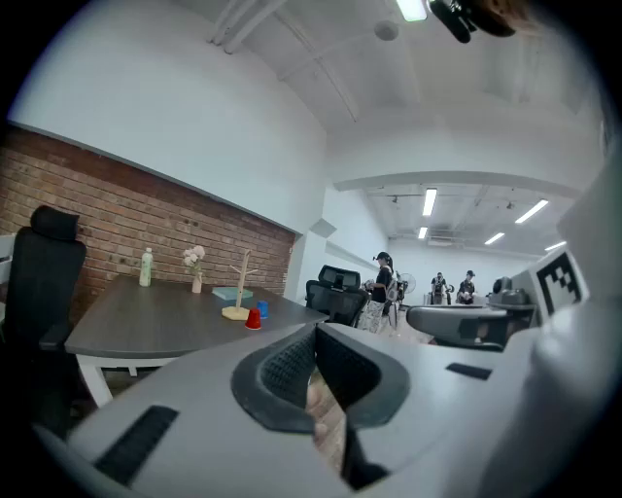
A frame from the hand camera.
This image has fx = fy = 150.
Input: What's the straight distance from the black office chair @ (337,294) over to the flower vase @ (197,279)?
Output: ~100.8 centimeters.
